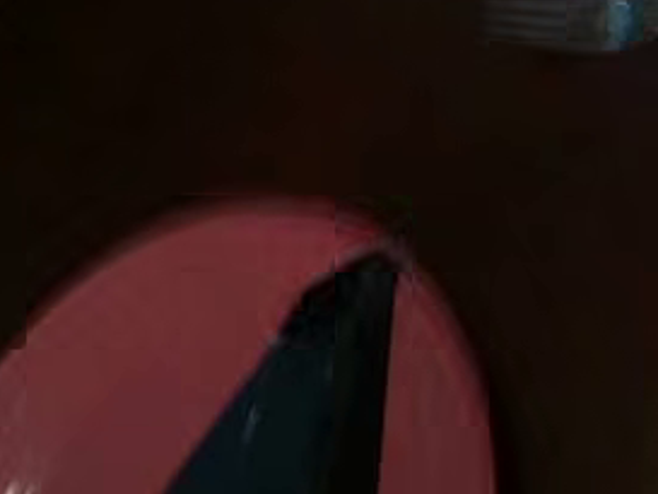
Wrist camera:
Is it the case that the surface at (362, 316) is closer to the camera than the surface at (504, 280)?
yes
Order the surface at (341, 343) and the surface at (165, 213) by distance to the camera: which is closest?
surface at (341, 343)
What's the spatial distance between the surface at (504, 280) and the surface at (533, 165)? In cm, please.
3.6
what is distance of the surface at (389, 210) to the camera
In cm, please.
30.6
Please tell me the depth of the surface at (533, 165) as seen from the camera. In cm, please.
27.9
Compute the depth of the surface at (6, 413) in camera coordinates. In cm, please.
35.9
